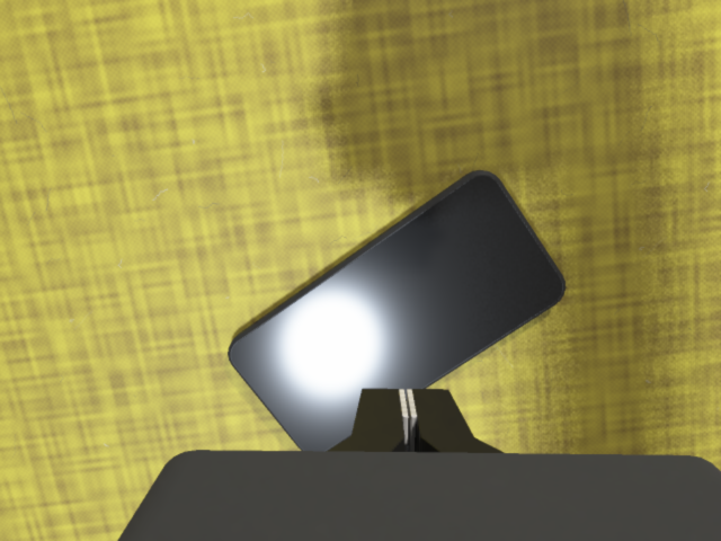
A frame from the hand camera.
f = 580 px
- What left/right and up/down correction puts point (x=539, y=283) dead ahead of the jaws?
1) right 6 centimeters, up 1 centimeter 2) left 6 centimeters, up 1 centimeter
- 1) right 6 centimeters, up 1 centimeter
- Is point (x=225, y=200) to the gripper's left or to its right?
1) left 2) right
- 1) left
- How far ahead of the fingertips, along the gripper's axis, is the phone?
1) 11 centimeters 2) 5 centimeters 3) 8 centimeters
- 1) 11 centimeters
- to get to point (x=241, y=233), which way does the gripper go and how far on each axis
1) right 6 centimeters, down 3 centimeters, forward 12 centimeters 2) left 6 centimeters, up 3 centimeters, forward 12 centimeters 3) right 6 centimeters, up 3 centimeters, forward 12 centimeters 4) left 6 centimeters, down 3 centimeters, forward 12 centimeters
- 2) left 6 centimeters, up 3 centimeters, forward 12 centimeters
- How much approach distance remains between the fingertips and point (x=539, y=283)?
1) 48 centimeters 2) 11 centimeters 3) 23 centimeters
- 2) 11 centimeters
